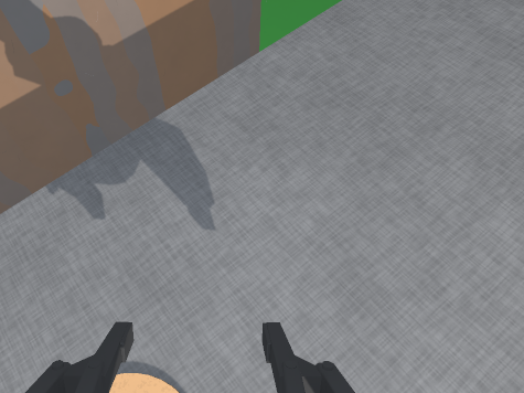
In the gripper's forward direction, the gap from the tips to the spot at pixel (396, 34) measures 8.4in.
The spot at pixel (97, 227) sits 5.2in from the gripper's fingertips.
The move that takes the tool tip to the spot at pixel (500, 33), in its own frame, is 10.6in right, 7.1in up and 8.0in forward.
The in-plane displacement between the gripper axis and the spot at pixel (396, 34) amounts to 7.1in right and 7.2in up.
